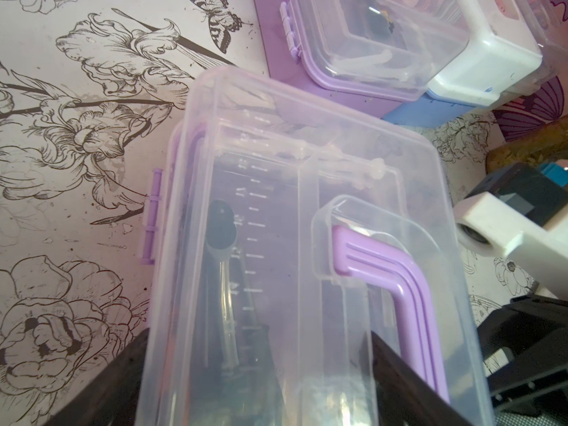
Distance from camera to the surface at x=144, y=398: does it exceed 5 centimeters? yes
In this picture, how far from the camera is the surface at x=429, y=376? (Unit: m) 0.096 meters from the camera.
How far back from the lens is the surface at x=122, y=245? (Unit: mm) About 168 millimeters.
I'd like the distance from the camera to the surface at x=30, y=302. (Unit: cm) The depth is 13.6 centimeters.
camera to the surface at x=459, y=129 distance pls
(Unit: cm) Somewhere near 45.8 centimeters.
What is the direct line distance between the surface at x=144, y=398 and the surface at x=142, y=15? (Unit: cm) I'd say 29.8 centimeters.
